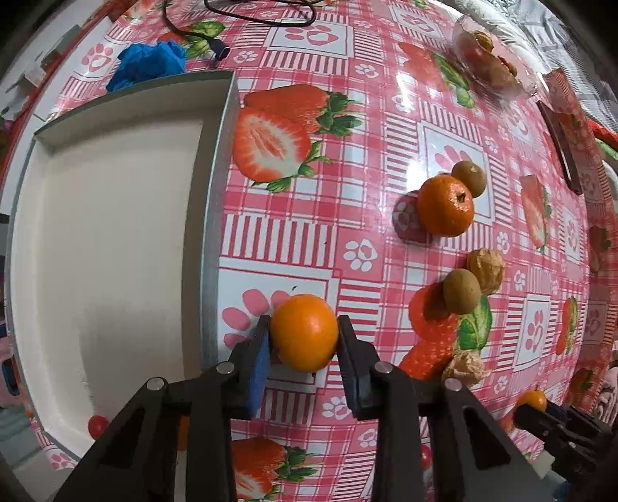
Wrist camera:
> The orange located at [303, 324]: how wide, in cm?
roughly 3.1 cm
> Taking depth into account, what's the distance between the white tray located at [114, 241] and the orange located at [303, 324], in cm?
roughly 13.1 cm
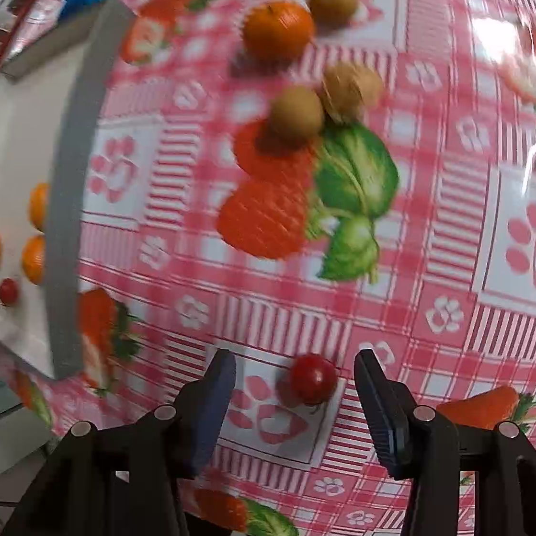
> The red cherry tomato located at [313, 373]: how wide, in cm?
roughly 2.3 cm
